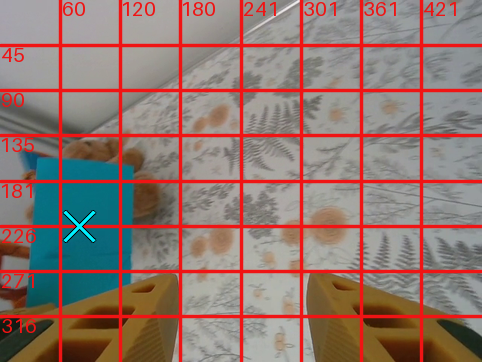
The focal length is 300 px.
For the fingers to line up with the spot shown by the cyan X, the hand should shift 0.16 m left.
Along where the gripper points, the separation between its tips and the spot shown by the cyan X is 0.18 m.
